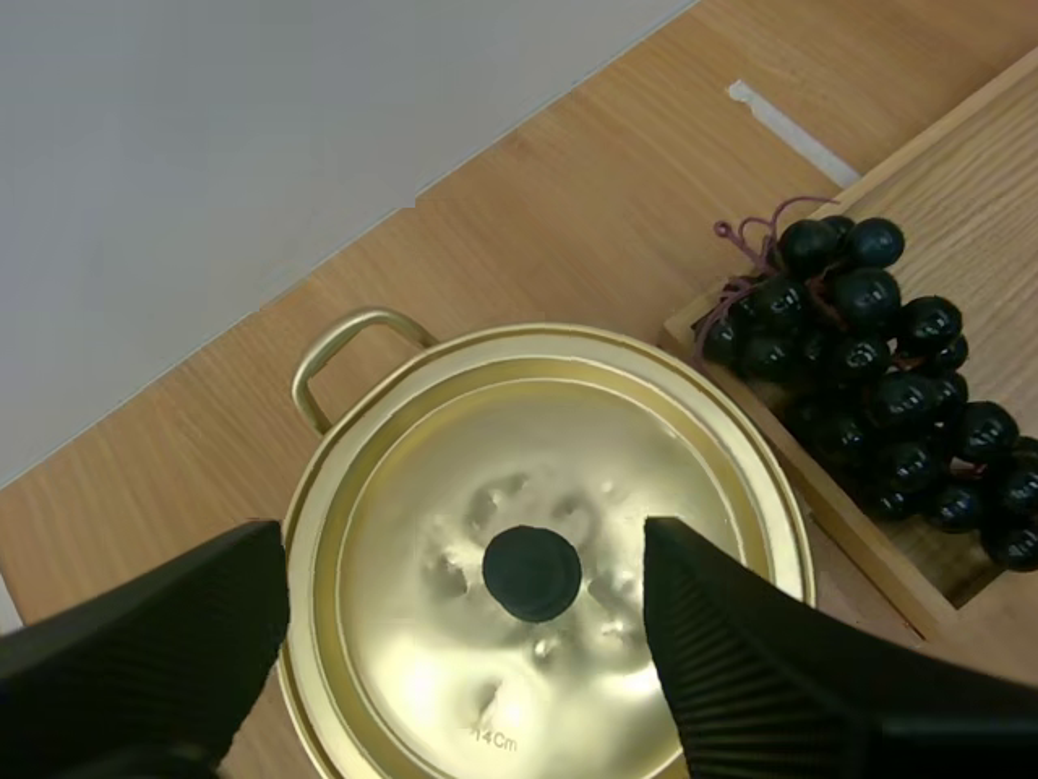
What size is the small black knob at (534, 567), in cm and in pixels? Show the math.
Actual size: about 2.4 cm
Endpoints: (500, 602), (563, 539)
Size in the image = sqrt((563 - 500)^2 + (602 - 539)^2) = 89 px
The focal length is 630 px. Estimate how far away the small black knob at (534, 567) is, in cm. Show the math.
Distance from the camera = focal length * actual size / size in the image = 630 * 2.4 / 89 = 17.0 cm
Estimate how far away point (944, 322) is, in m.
0.220
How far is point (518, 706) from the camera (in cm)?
18.7
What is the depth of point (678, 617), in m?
0.095
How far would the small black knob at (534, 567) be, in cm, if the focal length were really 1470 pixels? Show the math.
Distance from the camera = focal length * actual size / size in the image = 1470 * 2.4 / 89 = 39.6 cm
